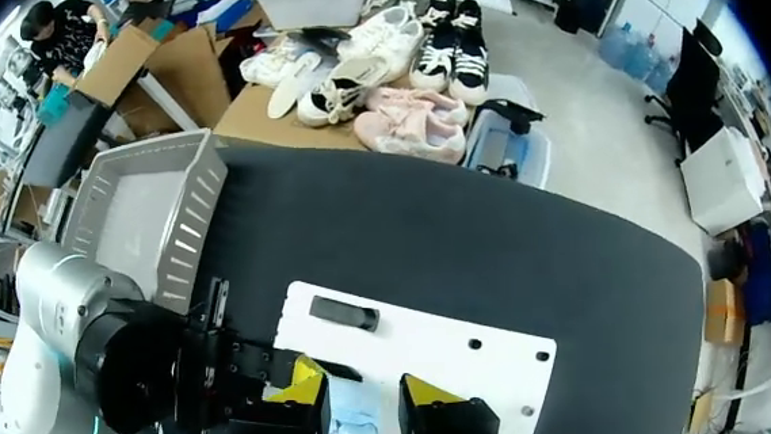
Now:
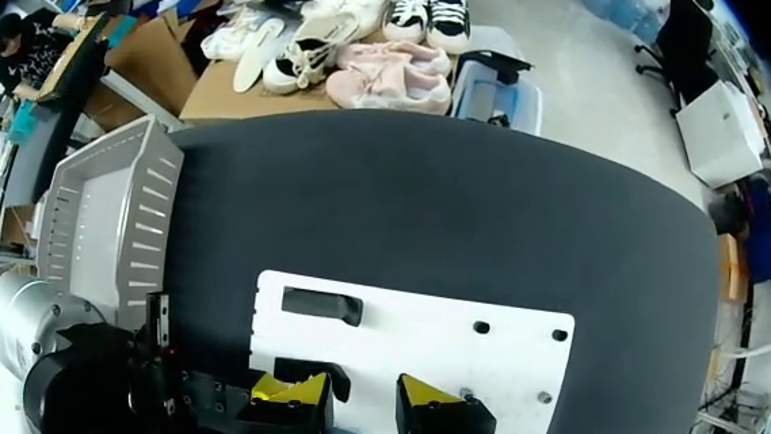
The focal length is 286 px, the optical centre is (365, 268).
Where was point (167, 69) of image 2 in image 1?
[201, 82]
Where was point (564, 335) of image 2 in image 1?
[546, 357]
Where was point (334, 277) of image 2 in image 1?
[353, 292]
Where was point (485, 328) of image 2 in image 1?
[478, 345]
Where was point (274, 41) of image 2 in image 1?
[310, 74]
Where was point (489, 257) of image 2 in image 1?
[485, 286]
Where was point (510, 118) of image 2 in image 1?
[519, 167]
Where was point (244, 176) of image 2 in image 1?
[283, 199]
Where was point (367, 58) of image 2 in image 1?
[394, 103]
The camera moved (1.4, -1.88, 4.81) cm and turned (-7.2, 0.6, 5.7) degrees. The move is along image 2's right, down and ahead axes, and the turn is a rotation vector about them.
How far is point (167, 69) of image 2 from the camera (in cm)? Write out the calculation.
Match in image 1: (201, 82)
Lens distortion: too large to triangulate
Estimated depth ~ 83.9 cm
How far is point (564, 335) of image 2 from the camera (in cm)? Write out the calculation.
Match in image 1: (546, 357)
Lens distortion: too large to triangulate
Estimated depth ~ 20.7 cm
